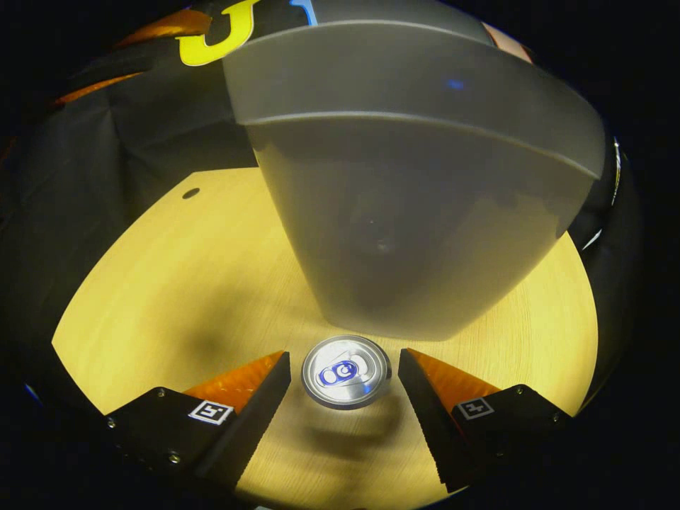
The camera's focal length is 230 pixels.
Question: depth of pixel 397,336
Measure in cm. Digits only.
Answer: 21.1

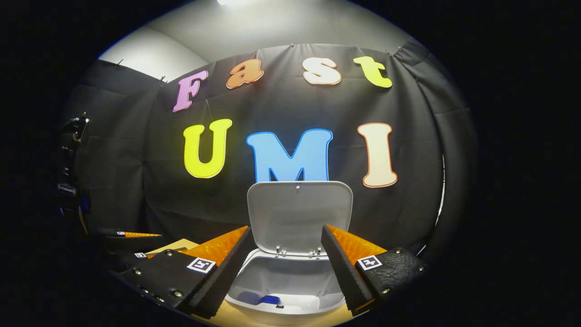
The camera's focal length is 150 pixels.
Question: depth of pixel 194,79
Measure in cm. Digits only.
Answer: 56.4

